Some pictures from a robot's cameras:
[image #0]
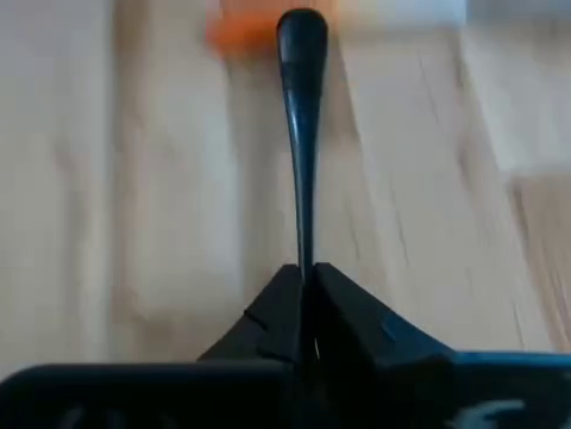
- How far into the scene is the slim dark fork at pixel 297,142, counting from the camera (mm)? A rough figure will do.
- ~124 millimeters
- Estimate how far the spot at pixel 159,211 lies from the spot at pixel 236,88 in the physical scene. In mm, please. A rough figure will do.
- ~52 millimeters
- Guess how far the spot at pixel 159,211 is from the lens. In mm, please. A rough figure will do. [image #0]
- ~125 millimeters
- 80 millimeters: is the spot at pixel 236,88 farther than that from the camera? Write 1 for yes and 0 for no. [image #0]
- 1
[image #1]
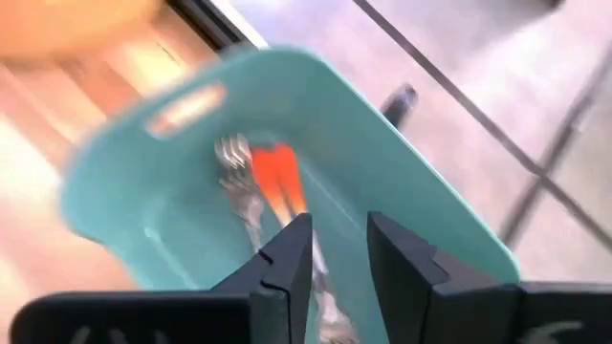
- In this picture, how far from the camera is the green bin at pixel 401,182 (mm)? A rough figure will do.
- ~189 millimeters
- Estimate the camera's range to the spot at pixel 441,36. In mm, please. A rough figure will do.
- ~1780 millimeters
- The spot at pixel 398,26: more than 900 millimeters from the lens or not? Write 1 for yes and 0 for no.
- 1
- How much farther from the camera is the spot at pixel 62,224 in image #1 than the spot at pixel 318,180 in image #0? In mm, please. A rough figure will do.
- 51 millimeters
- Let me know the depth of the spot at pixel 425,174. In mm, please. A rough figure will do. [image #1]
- ~175 millimeters
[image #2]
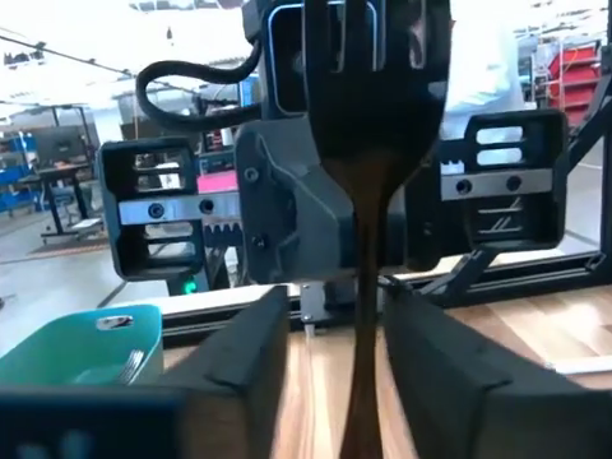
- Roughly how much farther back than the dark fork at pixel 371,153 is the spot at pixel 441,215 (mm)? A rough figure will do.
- ~84 millimeters
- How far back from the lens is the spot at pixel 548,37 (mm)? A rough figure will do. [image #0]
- ~143 millimeters
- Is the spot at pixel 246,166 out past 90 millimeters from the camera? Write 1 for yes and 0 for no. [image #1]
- 1
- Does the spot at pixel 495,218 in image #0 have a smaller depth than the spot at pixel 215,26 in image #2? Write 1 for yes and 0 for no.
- 1
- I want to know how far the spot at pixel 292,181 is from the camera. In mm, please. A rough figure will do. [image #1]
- ~219 millimeters
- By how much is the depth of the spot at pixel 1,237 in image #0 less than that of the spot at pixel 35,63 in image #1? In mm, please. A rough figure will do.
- 86 millimeters
